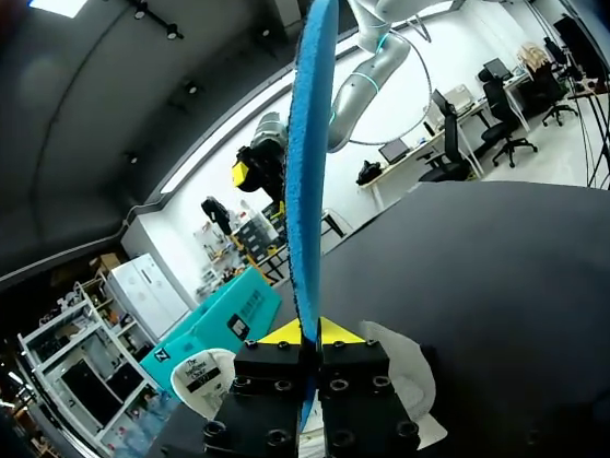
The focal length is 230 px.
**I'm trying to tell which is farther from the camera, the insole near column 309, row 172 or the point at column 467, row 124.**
the point at column 467, row 124

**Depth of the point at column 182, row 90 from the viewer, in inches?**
98 in

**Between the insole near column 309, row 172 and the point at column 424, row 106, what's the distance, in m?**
3.67 m

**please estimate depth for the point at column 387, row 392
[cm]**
6 cm

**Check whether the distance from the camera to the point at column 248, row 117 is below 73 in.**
no

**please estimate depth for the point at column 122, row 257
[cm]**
313 cm

